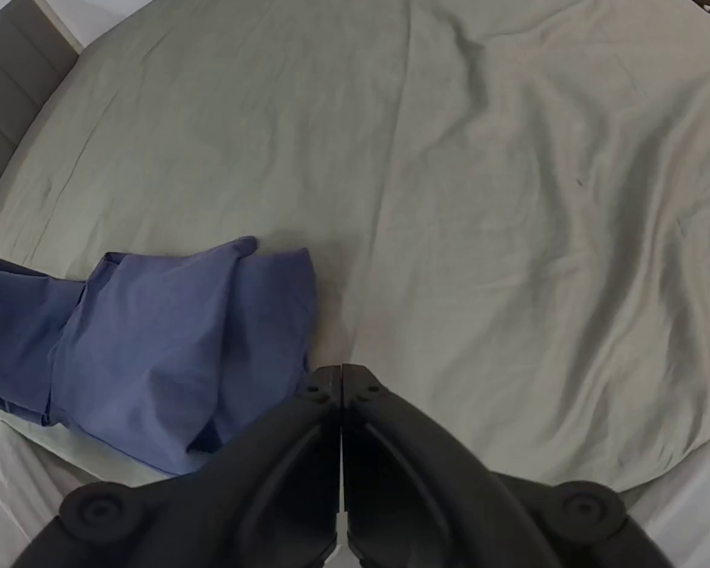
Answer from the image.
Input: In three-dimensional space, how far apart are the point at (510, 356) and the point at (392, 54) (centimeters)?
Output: 28.3 centimeters.
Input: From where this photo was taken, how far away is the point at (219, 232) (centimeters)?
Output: 25.3 centimeters.
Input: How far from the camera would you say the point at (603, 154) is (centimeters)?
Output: 19.4 centimeters.
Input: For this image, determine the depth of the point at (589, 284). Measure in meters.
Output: 0.173 meters.
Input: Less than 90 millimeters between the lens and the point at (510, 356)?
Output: No.
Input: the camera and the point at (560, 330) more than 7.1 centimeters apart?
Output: Yes.
